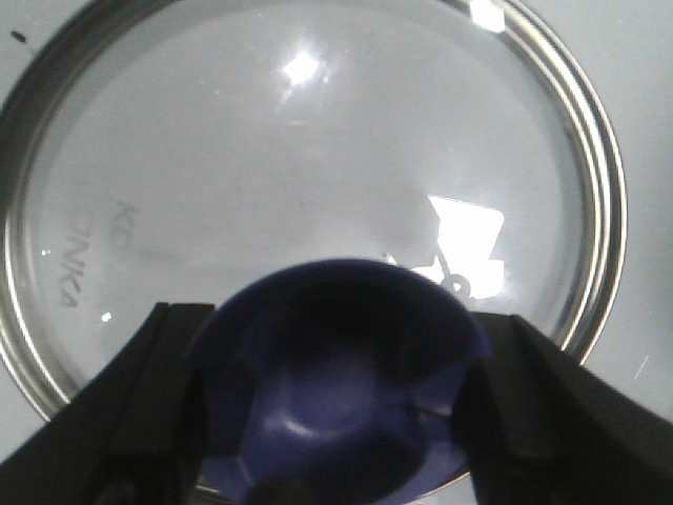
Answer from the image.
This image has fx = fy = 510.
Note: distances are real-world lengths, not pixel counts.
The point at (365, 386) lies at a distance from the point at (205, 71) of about 8 cm.
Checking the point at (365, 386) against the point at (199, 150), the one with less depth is the point at (365, 386).
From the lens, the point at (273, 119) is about 13 cm away.
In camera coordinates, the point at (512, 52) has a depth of 13 cm.
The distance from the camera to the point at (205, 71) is 13 cm.
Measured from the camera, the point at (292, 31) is 13 cm away.
